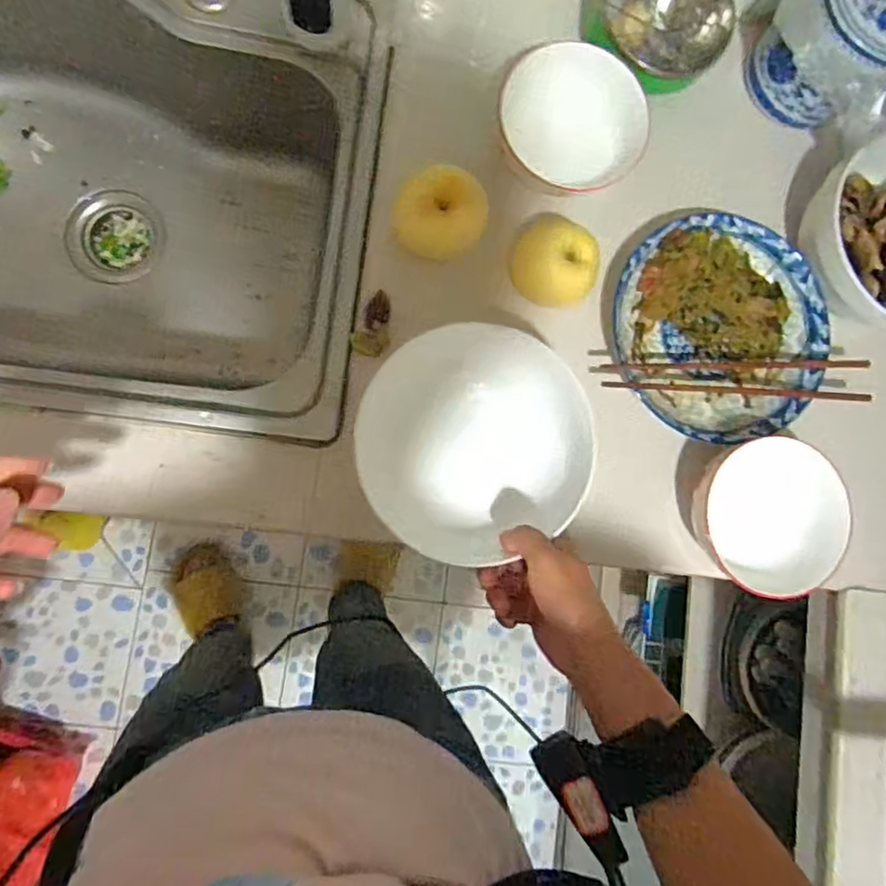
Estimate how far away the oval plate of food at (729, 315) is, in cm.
55.3
